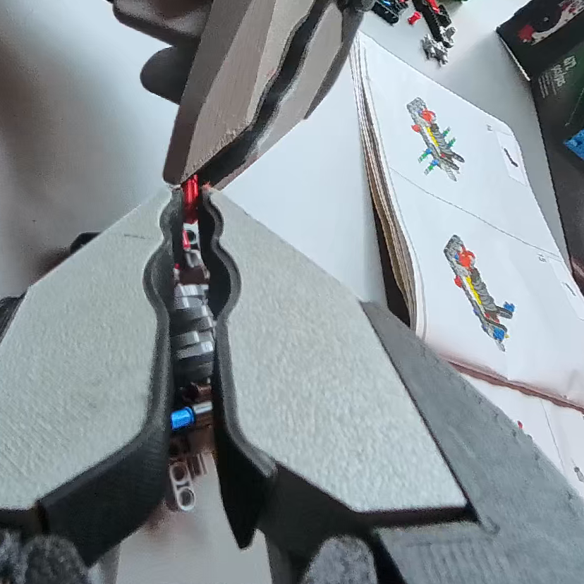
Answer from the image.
Pixel x=539, y=23 vs pixel x=405, y=439: how much deeper into the scene is the first?
A. 54.3 centimeters B. 30.6 centimeters
A
Okay, the open instruction booklet at pixel x=461, y=192 versus pixel x=113, y=417: which one's closer to the camera?
A. the open instruction booklet at pixel x=461, y=192 B. pixel x=113, y=417
B
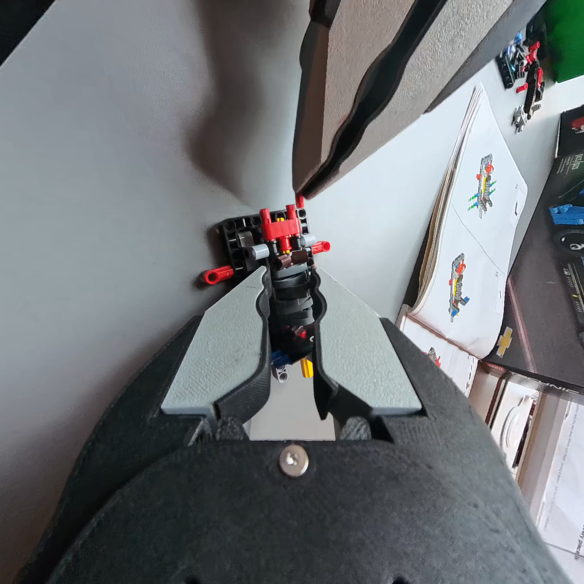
Pixel x=517, y=333 vs the shared lego assembly at pixel x=278, y=243: how much deeper into the scene is the first?
A. 38.5 centimeters B. 18.6 centimeters C. 79.4 centimeters D. 9.0 centimeters
B
Okay, pixel x=270, y=175 versus pixel x=10, y=416: which one's closer to the camera?
A. pixel x=270, y=175 B. pixel x=10, y=416
B
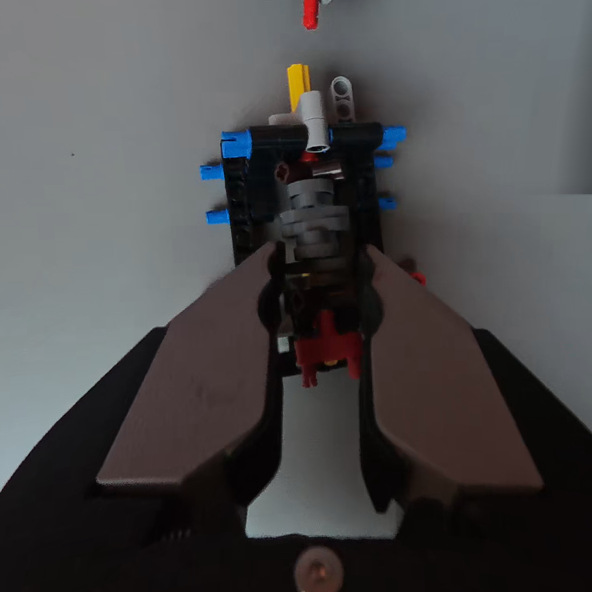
The assembly at pixel x=310, y=203 vs pixel x=304, y=591: how much deeper into the scene is the first?
A. 60.6 centimeters B. 30.8 centimeters C. 8.0 centimeters D. 15.7 centimeters
C
Okay, pixel x=194, y=37 versus pixel x=393, y=347: which one's closer to the camera?
A. pixel x=393, y=347 B. pixel x=194, y=37
A
